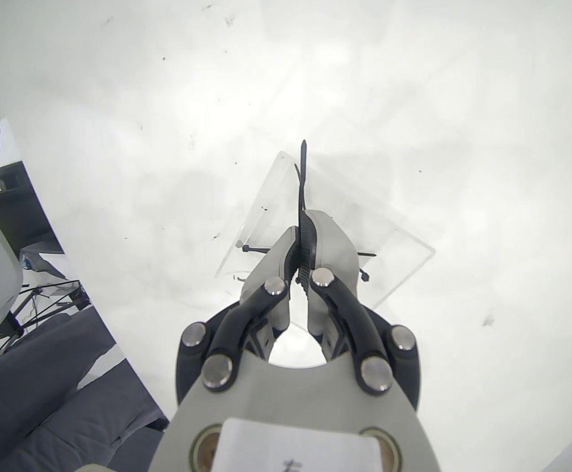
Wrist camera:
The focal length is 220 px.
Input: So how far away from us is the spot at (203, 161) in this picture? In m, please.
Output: 0.152 m
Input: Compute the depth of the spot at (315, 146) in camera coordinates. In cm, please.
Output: 13.3 cm
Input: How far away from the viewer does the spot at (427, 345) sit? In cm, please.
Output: 18.0 cm
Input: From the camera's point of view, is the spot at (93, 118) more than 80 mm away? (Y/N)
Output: Y
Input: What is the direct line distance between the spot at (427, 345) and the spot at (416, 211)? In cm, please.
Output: 12.3 cm
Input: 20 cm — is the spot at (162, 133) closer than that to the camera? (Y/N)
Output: Y
